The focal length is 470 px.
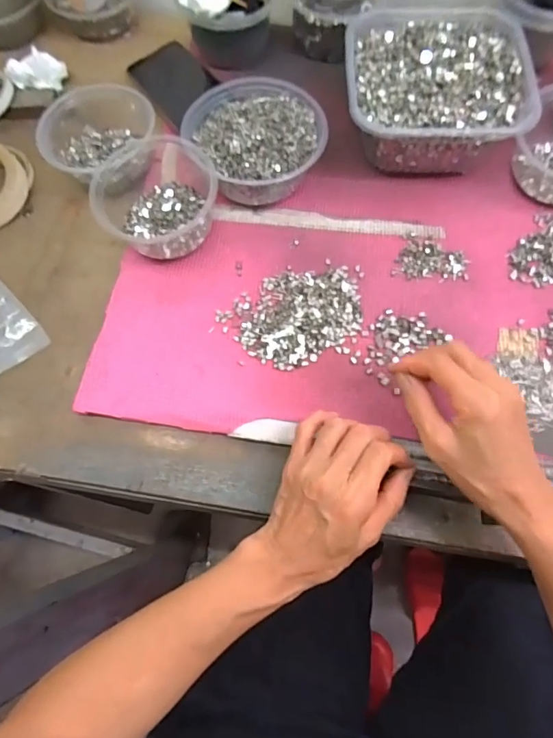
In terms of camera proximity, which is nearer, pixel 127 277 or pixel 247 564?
pixel 247 564

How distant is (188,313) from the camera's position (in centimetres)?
43.9

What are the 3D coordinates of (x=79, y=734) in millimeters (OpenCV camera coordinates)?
(-124, 230, 293)

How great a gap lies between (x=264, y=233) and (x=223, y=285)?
0.073m

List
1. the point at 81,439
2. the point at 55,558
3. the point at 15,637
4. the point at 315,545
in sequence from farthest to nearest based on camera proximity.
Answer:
the point at 55,558 → the point at 15,637 → the point at 81,439 → the point at 315,545

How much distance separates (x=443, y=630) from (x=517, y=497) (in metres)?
0.313

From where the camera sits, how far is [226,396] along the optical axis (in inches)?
16.12

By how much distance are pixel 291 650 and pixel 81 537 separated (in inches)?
21.52

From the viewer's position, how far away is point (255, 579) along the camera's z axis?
0.327m

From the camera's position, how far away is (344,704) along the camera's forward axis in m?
0.506

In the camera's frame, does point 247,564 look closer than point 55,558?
Yes

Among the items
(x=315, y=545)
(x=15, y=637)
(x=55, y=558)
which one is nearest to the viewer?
(x=315, y=545)

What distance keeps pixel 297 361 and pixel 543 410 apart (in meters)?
0.215

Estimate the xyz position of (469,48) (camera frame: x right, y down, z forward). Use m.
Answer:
(0.195, -0.323, 0.468)

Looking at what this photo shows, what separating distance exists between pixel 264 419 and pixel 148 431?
0.336 ft

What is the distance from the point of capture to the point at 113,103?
0.514 meters

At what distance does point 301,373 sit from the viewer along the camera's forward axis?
416 millimetres

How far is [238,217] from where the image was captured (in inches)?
18.87

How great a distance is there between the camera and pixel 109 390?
0.412 metres

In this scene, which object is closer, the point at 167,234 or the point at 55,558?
the point at 167,234

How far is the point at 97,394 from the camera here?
41.0 cm

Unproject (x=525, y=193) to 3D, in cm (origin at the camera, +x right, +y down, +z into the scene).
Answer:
(25.4, -17.9, 47.4)

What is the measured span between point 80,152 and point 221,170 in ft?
0.540
